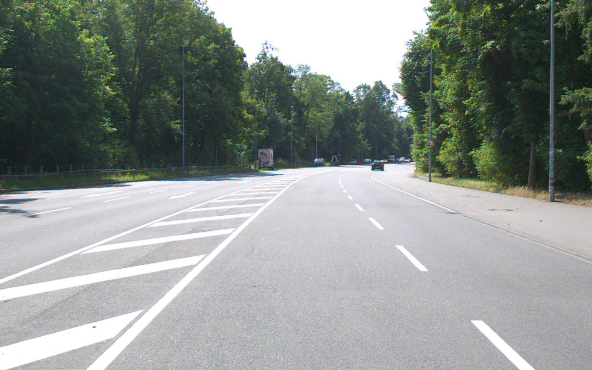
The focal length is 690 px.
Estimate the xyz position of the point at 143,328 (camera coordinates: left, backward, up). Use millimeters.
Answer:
(1371, -6333, -1233)

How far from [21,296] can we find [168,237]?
5.49 m

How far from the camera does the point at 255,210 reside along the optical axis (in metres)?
20.3

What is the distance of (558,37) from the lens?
28642 millimetres

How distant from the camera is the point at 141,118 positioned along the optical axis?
61.1 m

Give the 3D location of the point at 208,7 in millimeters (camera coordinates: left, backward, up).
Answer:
(8841, -69743, 17145)

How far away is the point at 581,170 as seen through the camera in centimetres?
3008

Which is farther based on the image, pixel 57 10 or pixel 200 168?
pixel 200 168

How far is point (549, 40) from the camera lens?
28.8m

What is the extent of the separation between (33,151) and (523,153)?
107ft

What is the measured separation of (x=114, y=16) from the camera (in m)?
59.0

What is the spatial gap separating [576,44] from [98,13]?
141 ft

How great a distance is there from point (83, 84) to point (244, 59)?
34.6 metres

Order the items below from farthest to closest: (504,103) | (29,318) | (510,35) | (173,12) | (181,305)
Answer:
(173,12) > (504,103) > (510,35) > (181,305) > (29,318)

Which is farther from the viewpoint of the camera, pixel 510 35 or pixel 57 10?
pixel 57 10

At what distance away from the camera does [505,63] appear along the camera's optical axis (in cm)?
3590

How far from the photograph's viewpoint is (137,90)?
201 feet

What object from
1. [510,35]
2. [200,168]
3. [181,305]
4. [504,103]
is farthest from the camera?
[200,168]

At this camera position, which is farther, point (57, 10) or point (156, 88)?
point (156, 88)

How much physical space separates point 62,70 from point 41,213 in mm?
26689

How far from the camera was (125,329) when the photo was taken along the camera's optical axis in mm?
6205

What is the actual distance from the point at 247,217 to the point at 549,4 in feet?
57.9

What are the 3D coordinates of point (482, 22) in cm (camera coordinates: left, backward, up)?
(-931, -3381, 769)
